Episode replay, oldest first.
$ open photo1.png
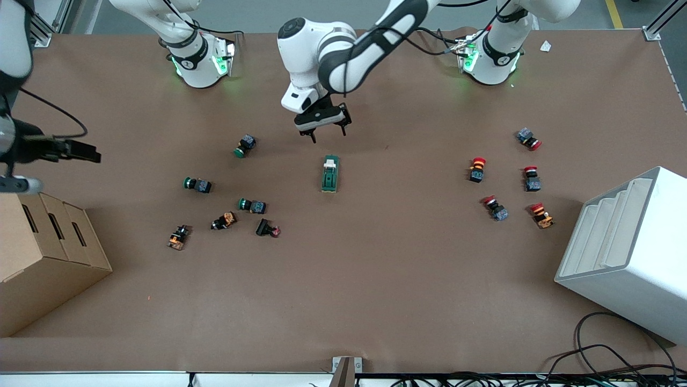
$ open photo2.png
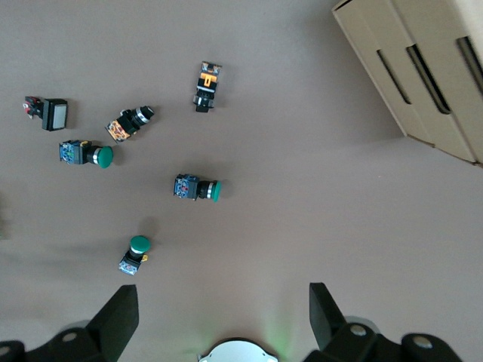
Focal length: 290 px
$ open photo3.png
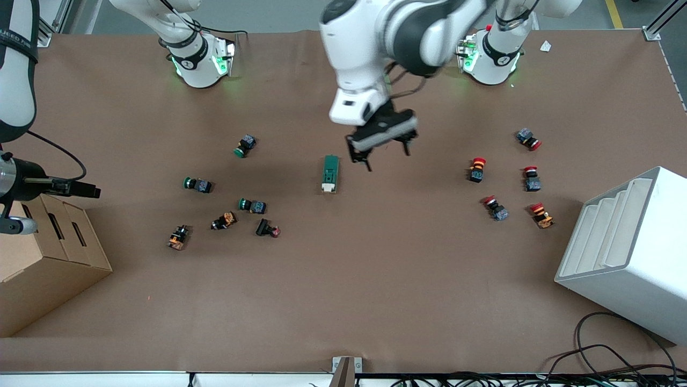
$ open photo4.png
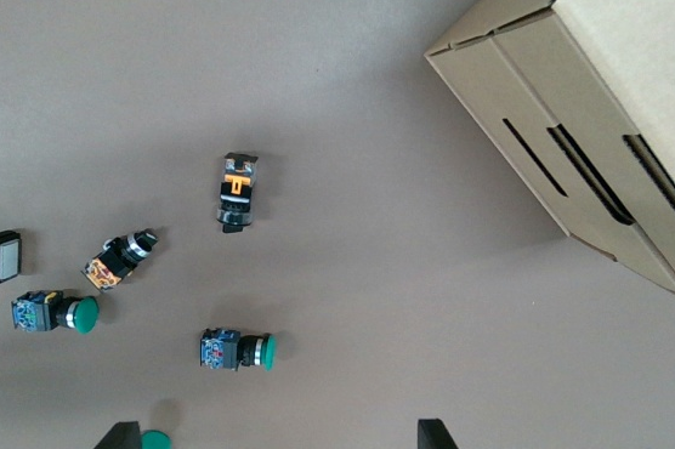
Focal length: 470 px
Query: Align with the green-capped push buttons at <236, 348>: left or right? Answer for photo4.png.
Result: left
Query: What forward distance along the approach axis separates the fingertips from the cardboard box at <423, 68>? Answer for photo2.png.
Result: approximately 16.2 cm
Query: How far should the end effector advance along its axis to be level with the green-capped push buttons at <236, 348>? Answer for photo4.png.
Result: approximately 33.3 cm
